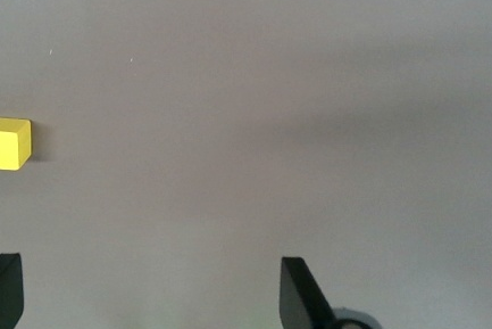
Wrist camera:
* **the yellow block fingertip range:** 408 mm
